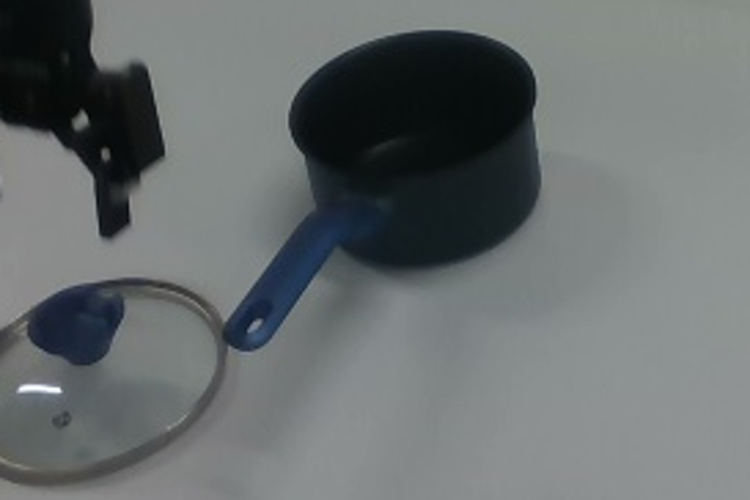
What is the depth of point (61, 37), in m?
0.893
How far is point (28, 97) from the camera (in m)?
0.910
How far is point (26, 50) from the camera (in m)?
0.885
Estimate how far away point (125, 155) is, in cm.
90.6
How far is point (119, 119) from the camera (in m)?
0.898
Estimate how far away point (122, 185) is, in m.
0.935
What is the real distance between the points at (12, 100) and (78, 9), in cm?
7.1
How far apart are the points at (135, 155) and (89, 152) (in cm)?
2.9
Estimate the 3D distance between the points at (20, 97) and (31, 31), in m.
0.049
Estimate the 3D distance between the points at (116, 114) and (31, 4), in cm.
7.4
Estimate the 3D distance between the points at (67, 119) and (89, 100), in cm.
2.6
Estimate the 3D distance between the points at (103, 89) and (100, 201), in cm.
7.3
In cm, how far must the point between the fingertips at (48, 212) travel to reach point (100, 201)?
5.4
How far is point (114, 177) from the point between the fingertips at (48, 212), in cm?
6.8
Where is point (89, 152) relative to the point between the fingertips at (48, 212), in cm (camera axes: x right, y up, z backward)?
3.5, 3.8, 4.9
